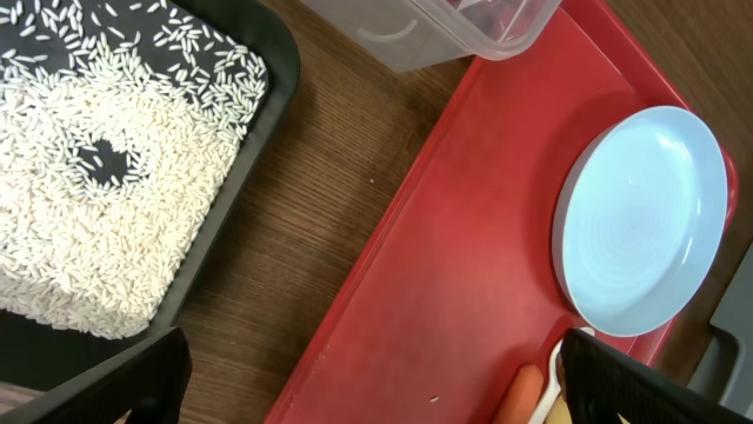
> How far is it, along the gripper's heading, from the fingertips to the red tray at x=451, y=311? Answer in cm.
About 14.2 centimeters.
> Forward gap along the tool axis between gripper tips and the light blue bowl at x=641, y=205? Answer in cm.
Still 22.0 centimeters.
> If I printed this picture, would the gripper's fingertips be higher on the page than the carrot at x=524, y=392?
Yes.
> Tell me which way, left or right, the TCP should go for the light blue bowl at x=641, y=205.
Right, I think.
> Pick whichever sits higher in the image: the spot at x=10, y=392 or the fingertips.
The fingertips are higher in the image.
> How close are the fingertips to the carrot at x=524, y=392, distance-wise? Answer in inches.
9.6 inches in a straight line.
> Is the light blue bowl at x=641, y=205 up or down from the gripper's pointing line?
Move down.
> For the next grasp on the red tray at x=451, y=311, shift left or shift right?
My answer: right.
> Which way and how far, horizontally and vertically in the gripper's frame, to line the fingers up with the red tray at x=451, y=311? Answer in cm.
It's 5.3 centimeters right and 10.9 centimeters down.
